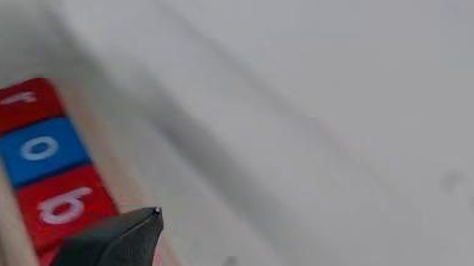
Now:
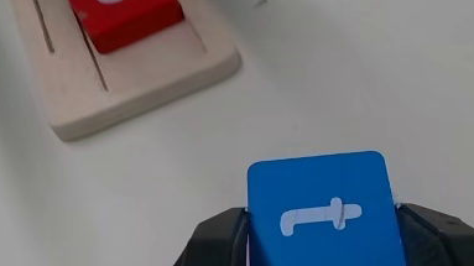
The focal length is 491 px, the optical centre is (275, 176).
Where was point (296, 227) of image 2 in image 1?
out of view
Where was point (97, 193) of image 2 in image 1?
out of view
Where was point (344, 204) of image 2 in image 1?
out of view
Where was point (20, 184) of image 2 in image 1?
out of view
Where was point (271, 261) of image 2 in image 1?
out of view
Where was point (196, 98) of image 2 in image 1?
out of view
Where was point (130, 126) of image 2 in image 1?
out of view
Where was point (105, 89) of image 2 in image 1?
out of view
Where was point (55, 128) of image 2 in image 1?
out of view
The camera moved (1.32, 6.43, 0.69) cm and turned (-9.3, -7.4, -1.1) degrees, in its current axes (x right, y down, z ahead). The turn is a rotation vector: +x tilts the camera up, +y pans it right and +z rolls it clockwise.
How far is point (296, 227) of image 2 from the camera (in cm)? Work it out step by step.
Match in image 1: out of view, so can't triangulate
Depth ≈ 10.0 cm
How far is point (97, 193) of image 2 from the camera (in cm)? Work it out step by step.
Match in image 1: out of view, so can't triangulate
Depth ≈ 13.9 cm
